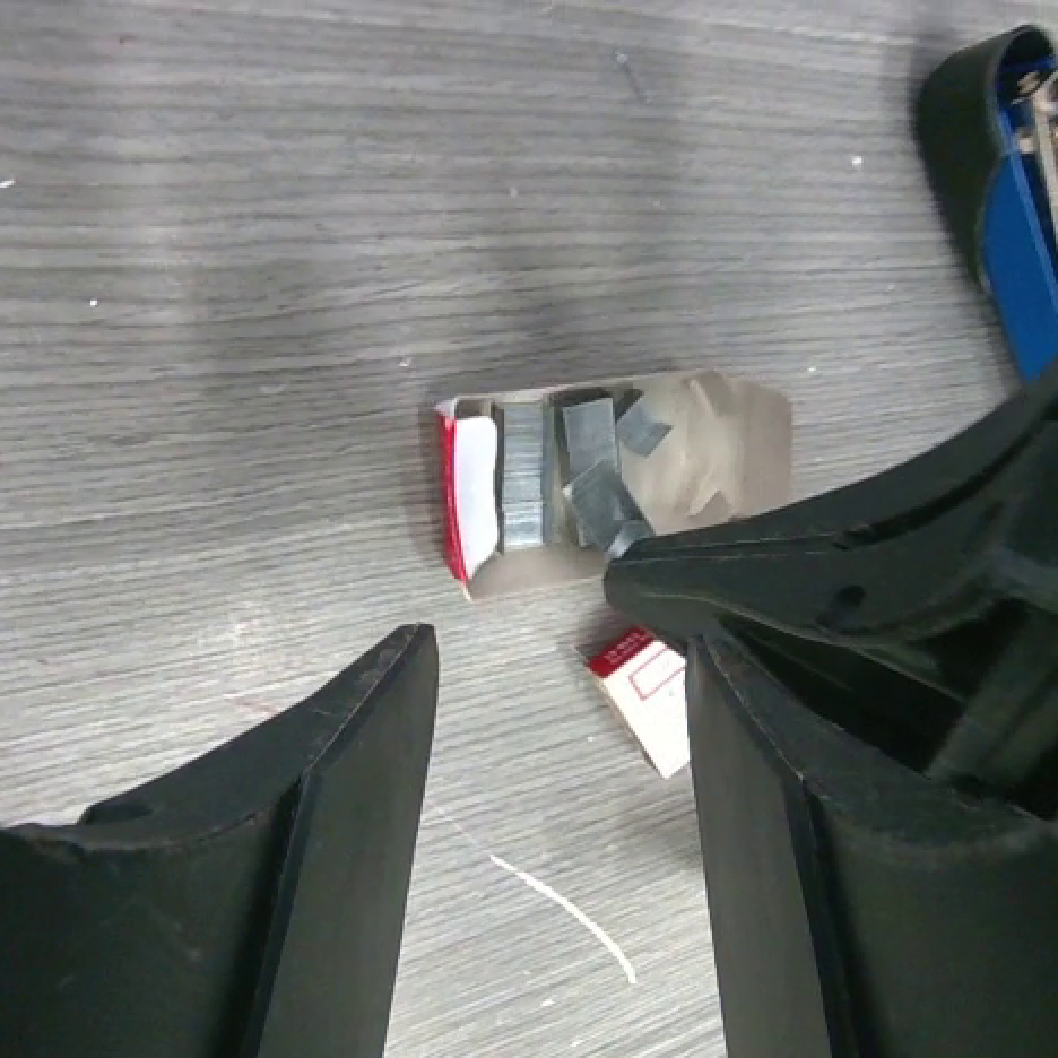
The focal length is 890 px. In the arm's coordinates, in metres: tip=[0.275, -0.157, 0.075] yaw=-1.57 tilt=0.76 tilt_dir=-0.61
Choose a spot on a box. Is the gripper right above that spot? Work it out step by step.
Box: pixel (717, 464)
Spot straight below the gripper: (430, 553)
Error right in the picture ≈ 0.077 m
Error up in the picture ≈ 0.015 m
Picture right, in the arm's axes = (cos(yaw), sin(yaw)) = (cos(-1.57), sin(-1.57)) = (0.001, -1.000)
Picture up, in the arm's axes = (-sin(yaw), cos(yaw)) = (1.000, 0.001)
Move = error right · picture right + error up · picture up = 0.077 · (0.001, -1.000) + 0.015 · (1.000, 0.001) = (0.015, -0.077) m
Target = tip + move = (0.275, -0.157) + (0.015, -0.077) = (0.290, -0.234) m
Distance to move = √(0.015² + (-0.077)²) = 0.078 m
Lined up (within 0.02 m)? 0.078 ≥ 0.02, so no
